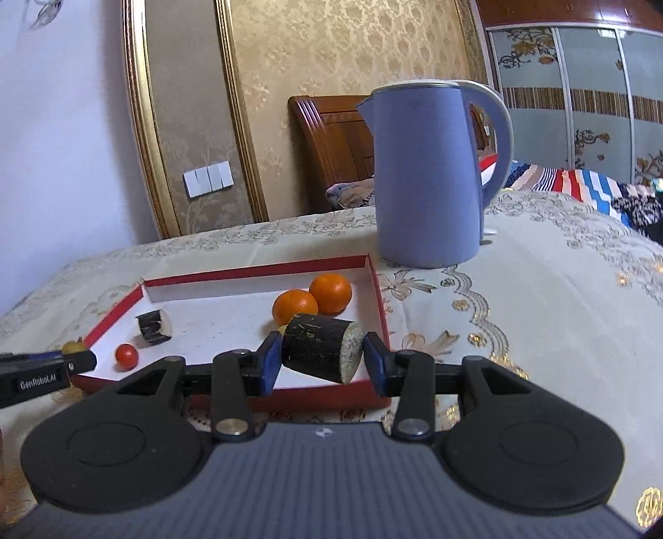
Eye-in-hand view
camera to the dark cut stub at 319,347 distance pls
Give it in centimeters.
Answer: Somewhere near 12.4 centimeters.
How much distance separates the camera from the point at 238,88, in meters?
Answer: Approximately 0.989 meters.
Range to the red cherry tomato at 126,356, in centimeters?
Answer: Approximately 26.3 centimeters.
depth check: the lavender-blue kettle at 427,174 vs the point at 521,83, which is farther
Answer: The farther one is the point at 521,83.
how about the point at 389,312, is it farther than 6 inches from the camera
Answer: yes
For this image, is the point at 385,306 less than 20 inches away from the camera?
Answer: yes
